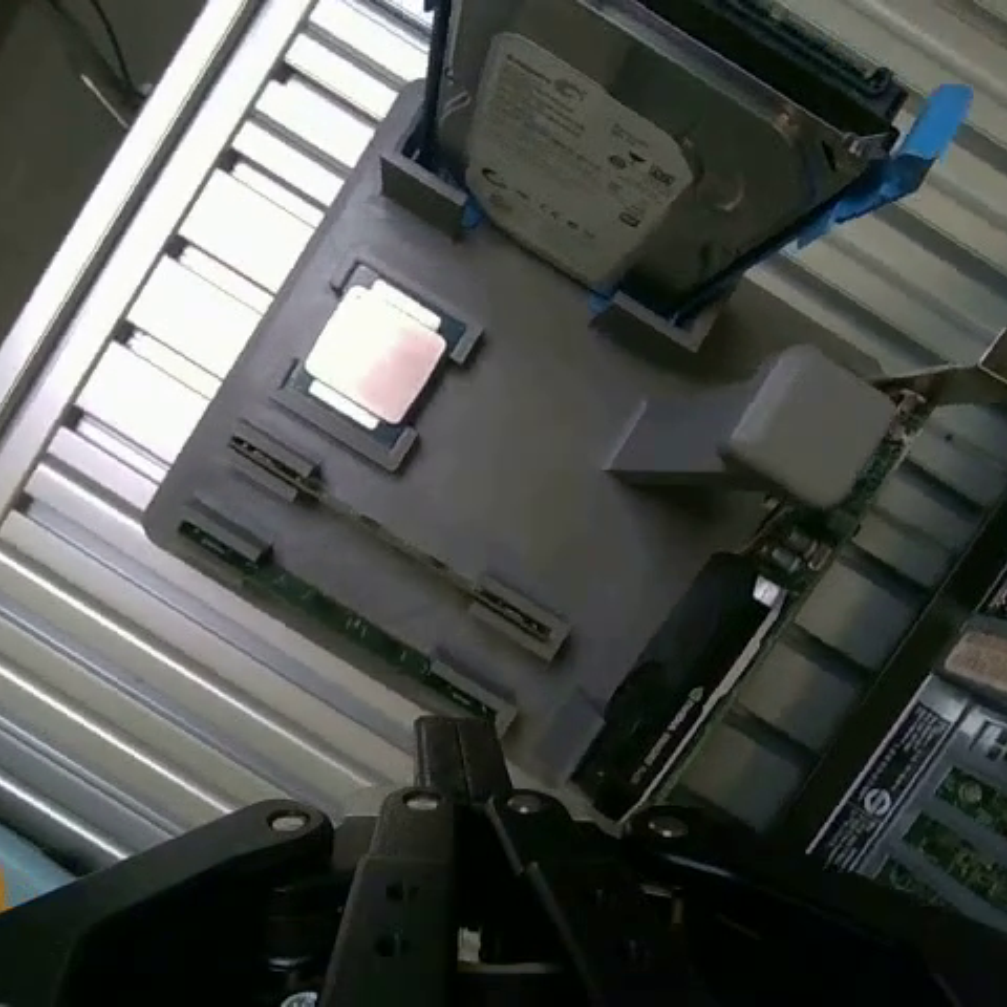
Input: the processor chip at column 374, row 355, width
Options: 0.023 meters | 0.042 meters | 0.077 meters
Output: 0.042 meters
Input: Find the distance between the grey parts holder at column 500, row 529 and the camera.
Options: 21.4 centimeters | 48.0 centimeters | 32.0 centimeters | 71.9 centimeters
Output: 32.0 centimeters
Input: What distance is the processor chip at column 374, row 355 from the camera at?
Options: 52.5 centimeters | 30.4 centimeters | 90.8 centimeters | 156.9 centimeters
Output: 30.4 centimeters
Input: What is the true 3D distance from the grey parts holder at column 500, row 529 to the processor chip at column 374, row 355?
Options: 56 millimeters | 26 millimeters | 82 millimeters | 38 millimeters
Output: 82 millimeters
